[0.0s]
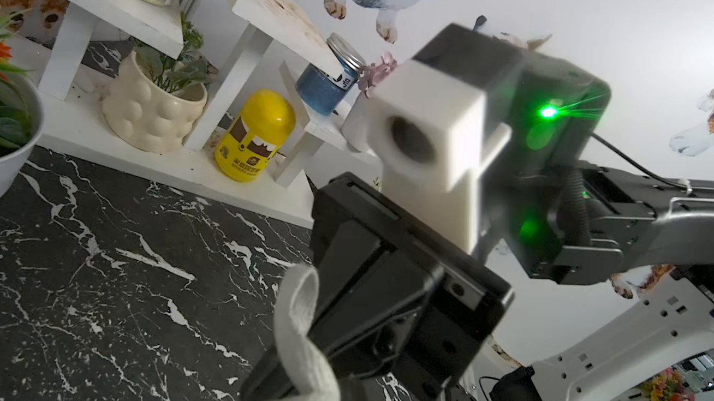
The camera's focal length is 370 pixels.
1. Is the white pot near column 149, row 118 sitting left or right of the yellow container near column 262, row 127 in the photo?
Left
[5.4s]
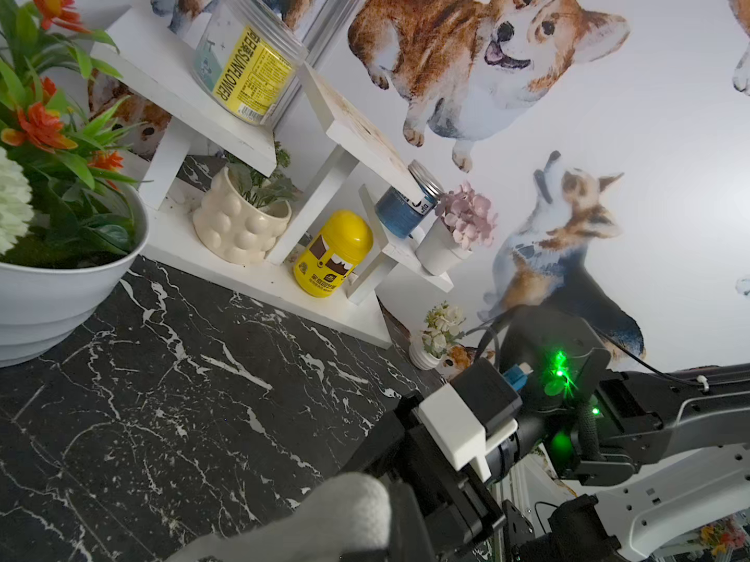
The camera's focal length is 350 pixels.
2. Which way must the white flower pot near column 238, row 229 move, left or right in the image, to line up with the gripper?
Right
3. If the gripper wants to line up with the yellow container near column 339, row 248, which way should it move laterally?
Left
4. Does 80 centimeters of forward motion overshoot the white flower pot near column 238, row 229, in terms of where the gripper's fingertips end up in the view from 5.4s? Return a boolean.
True
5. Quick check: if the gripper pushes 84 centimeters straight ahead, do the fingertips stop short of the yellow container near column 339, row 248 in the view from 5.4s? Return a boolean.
False
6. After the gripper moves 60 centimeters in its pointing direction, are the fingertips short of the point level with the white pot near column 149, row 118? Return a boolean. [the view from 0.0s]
False
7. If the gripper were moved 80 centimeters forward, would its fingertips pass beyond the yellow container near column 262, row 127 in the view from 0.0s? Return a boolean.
True
